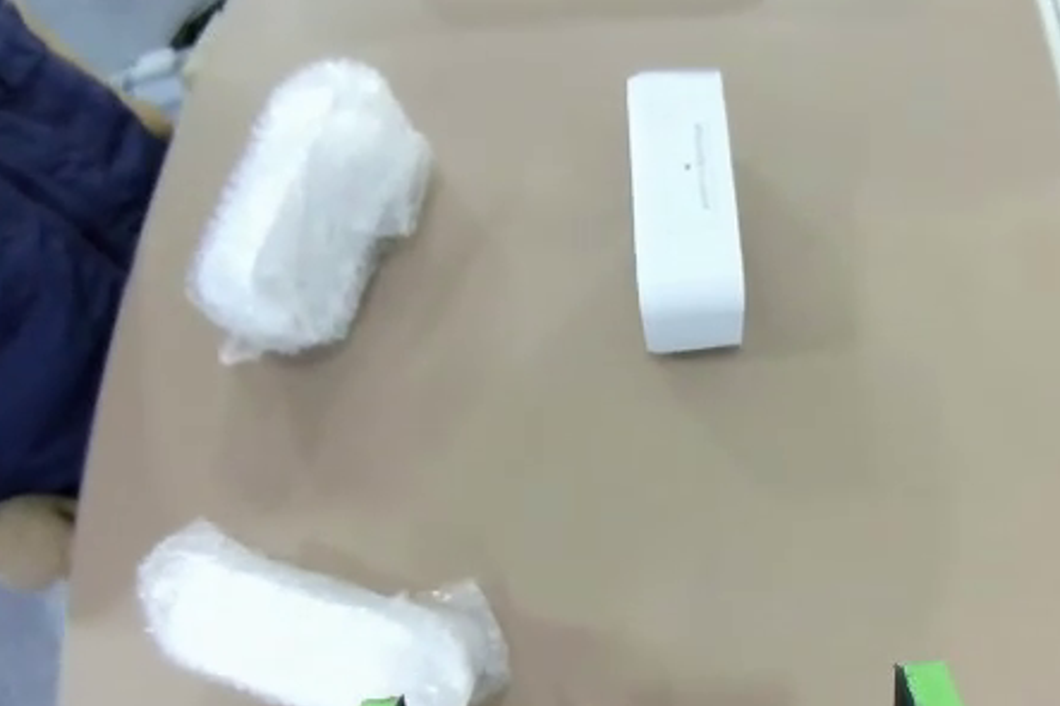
To fit around the bare white clock, the fingers should spread 0.05 m.
Relative to the camera, the bare white clock sits at a depth of 0.38 m.
